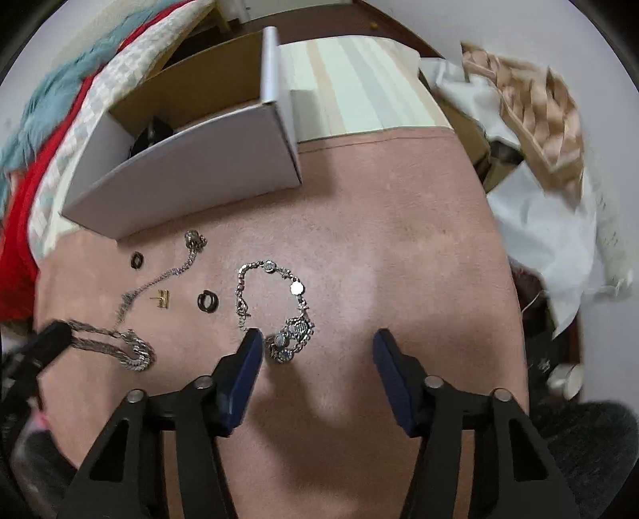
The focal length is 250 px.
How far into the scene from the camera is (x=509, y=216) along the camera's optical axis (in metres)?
0.430

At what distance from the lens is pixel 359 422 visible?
118mm

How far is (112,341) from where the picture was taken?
0.492ft

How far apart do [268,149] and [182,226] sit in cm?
9.3

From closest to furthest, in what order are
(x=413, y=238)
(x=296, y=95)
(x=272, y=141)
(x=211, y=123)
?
(x=211, y=123) < (x=272, y=141) < (x=413, y=238) < (x=296, y=95)

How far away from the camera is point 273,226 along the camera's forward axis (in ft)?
0.495

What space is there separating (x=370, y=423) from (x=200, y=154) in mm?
172

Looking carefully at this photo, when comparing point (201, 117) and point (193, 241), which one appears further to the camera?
point (201, 117)

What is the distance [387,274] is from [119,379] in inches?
8.79

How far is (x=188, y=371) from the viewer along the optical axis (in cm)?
13.6

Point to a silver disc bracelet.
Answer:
(296, 288)

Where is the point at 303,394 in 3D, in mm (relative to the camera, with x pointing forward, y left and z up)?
(125, 8, -69)

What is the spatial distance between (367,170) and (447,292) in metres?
0.093

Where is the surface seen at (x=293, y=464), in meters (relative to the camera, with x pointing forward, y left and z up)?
(0.115, 0.014, -0.117)

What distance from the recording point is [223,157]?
11.4cm

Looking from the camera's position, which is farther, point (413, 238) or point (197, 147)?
point (413, 238)

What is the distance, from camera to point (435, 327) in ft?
0.408

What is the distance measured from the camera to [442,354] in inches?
4.74
